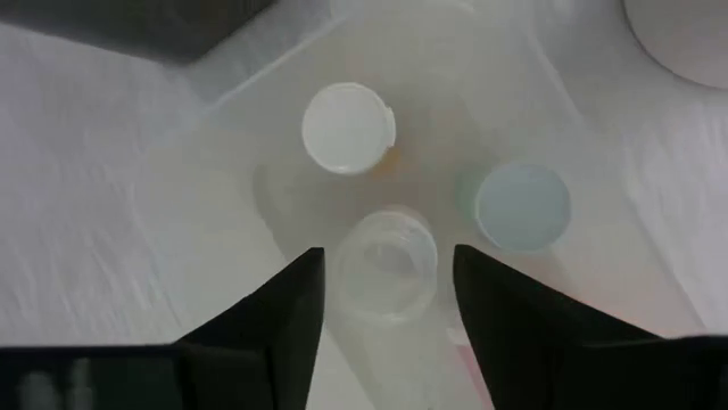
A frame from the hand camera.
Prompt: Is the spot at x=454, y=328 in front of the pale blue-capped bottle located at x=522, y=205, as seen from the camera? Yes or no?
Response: No.

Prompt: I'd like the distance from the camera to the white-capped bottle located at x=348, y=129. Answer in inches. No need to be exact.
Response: Roughly 4 inches.

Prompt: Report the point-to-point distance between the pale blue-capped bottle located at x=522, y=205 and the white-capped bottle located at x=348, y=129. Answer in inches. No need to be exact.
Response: About 2 inches.

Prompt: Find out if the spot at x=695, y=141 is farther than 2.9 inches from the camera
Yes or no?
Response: Yes.

